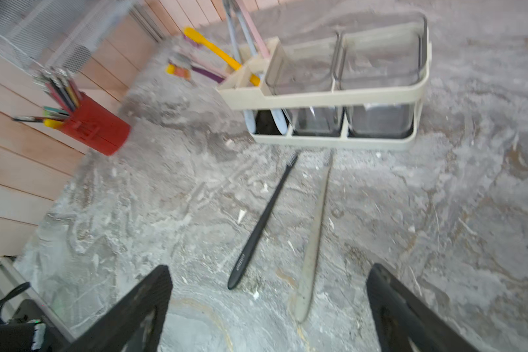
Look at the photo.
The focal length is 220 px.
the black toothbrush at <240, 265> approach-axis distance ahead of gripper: 0.13 m
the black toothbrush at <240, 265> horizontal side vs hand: left
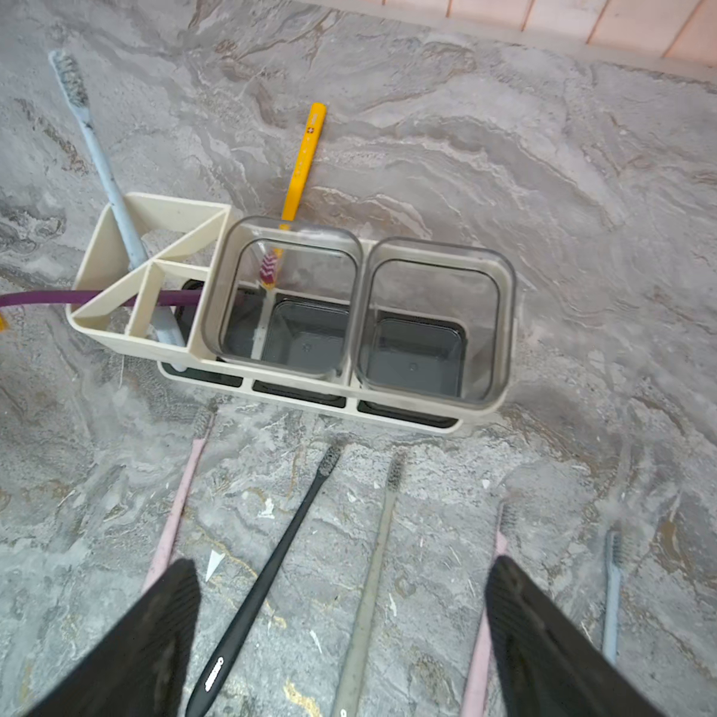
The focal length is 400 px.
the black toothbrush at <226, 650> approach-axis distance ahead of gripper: 0.09 m
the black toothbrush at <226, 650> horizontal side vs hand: left
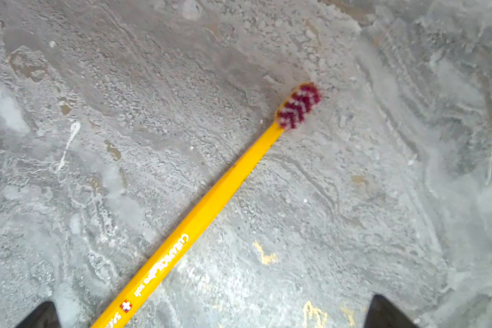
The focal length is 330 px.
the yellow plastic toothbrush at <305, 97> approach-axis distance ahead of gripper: 0.09 m
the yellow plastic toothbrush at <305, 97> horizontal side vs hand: right
